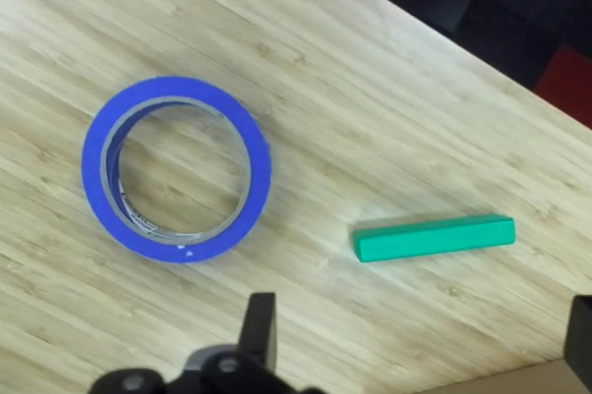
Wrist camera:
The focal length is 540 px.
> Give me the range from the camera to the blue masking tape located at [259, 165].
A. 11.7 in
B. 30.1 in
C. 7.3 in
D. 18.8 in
A
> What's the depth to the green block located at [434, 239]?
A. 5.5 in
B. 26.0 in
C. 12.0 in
C
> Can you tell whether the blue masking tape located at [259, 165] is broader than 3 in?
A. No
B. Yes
B
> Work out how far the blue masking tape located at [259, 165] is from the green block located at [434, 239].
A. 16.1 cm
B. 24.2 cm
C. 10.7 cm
C
